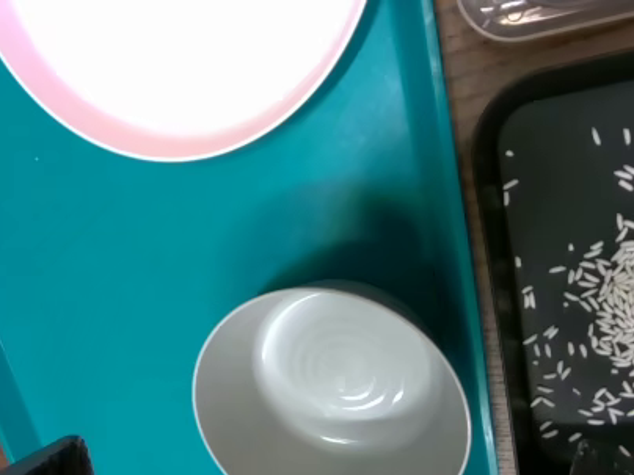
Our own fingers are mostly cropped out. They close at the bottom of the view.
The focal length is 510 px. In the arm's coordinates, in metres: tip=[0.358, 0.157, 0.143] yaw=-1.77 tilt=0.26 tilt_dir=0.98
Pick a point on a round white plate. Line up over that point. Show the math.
Round white plate: at (170, 77)
Where the gripper would land: (407, 255)
Offset right in the image ≈ -0.110 m
Offset up in the image ≈ 0.076 m
Image right, in the arm's axes = (cos(yaw), sin(yaw)) = (cos(-1.77), sin(-1.77)) = (-0.198, -0.980)
Image up, in the arm's axes = (-sin(yaw), cos(yaw)) = (0.980, -0.198)
Move = offset right × image right + offset up × image up = -0.110 × (-0.198, -0.980) + 0.076 × (0.980, -0.198) = (0.096, 0.093) m
Target = tip + move = (0.358, 0.157) + (0.096, 0.093) = (0.454, 0.250) m
Distance to move = √(0.096² + 0.093²) = 0.134 m
Already lined up (within 0.02 m)? 0.134 ≥ 0.02, so no
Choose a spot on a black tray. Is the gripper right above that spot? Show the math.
Black tray: at (603, 93)
Where the gripper would land: (407, 255)
Offset right in the image ≈ 0.070 m
Offset up in the image ≈ 0.069 m
Image right, in the arm's axes = (cos(yaw), sin(yaw)) = (cos(-1.77), sin(-1.77)) = (-0.198, -0.980)
Image up, in the arm's axes = (-sin(yaw), cos(yaw)) = (0.980, -0.198)
Move = offset right × image right + offset up × image up = 0.070 × (-0.198, -0.980) + 0.069 × (0.980, -0.198) = (0.054, -0.082) m
Target = tip + move = (0.358, 0.157) + (0.054, -0.082) = (0.412, 0.075) m
Distance to move = √(0.054² + (-0.082)²) = 0.098 m
Lined up (within 0.02 m)? 0.098 ≥ 0.02, so no
